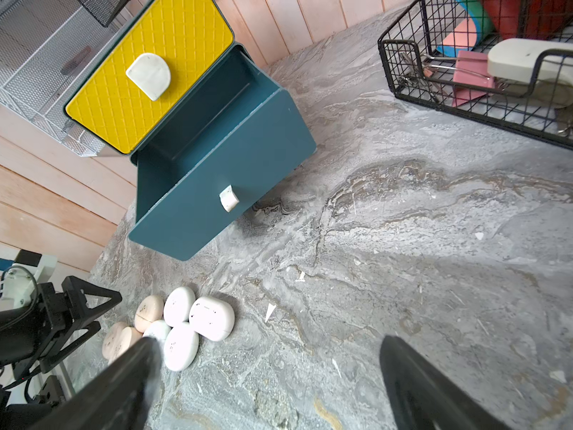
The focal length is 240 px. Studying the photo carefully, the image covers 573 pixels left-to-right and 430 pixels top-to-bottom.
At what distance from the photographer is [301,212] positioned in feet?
1.008

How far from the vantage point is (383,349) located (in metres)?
0.099

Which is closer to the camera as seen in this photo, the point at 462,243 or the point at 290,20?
the point at 462,243

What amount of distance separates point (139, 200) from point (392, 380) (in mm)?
263

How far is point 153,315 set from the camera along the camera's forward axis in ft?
1.130

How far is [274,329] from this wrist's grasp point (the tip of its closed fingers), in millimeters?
169

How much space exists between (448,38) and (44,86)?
0.742 meters

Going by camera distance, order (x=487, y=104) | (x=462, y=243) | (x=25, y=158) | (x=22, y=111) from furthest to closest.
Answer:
1. (x=25, y=158)
2. (x=22, y=111)
3. (x=487, y=104)
4. (x=462, y=243)

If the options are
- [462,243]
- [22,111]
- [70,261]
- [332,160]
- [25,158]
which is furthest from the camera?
[70,261]

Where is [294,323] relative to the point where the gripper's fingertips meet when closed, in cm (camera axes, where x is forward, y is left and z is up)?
(14.8, -1.3, -5.2)

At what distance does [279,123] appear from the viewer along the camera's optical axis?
7.85 inches

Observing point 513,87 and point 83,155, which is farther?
point 83,155

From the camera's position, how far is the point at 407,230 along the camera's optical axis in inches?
9.05

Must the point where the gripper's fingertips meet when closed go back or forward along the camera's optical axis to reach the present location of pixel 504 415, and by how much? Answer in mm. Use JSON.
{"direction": "forward", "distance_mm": 56}

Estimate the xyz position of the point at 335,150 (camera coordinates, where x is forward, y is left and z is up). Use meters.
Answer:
(0.326, -0.064, 0.081)

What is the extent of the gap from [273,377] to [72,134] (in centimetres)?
68.2

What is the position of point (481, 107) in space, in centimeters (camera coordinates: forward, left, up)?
(24.2, -18.7, 9.7)

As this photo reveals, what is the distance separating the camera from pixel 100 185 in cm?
62.2

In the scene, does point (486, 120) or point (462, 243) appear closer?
point (462, 243)

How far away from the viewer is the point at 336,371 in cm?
20.5

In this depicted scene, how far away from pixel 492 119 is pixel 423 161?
0.202ft

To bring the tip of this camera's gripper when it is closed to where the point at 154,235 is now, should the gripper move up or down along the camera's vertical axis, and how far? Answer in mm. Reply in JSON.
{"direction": "up", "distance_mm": 31}

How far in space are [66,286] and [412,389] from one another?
0.383m

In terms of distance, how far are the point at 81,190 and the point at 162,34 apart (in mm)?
553

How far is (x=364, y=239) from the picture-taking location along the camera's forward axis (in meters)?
0.247

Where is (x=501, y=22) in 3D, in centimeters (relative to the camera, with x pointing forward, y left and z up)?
(22.9, -19.5, 16.4)

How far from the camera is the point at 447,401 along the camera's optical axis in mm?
66
